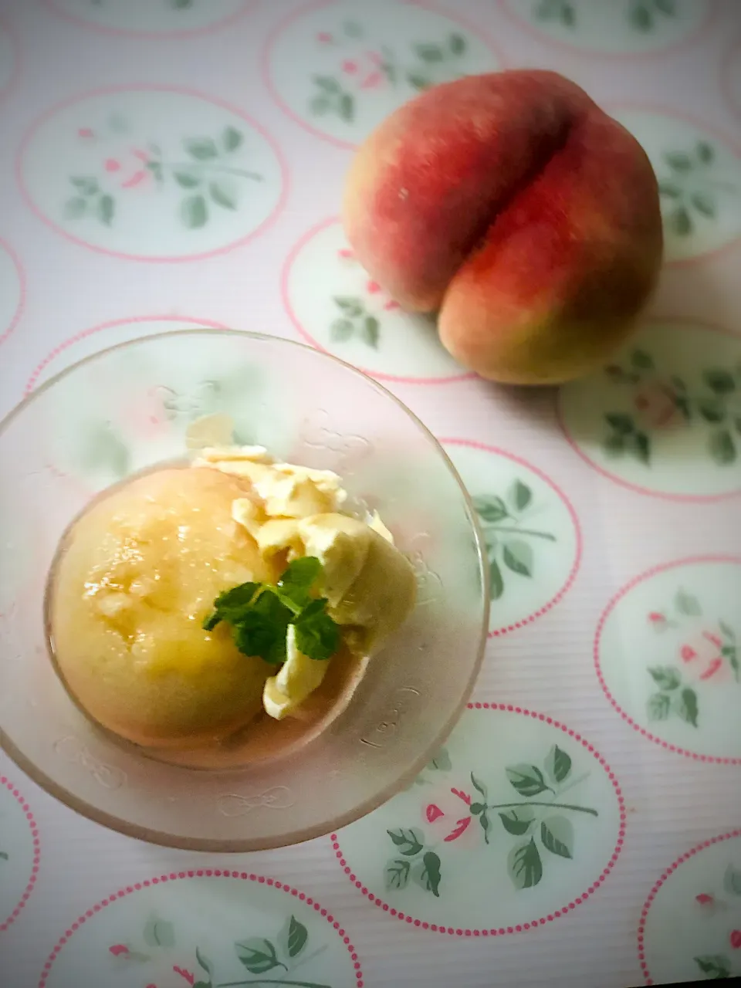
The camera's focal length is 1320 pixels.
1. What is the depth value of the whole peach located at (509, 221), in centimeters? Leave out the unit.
36.6
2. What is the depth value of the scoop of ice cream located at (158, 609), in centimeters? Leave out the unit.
32.5
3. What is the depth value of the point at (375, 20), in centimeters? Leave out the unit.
45.5
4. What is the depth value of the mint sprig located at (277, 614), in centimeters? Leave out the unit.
31.5
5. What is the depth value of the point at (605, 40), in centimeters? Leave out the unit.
46.4
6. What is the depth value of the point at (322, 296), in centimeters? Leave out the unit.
40.9
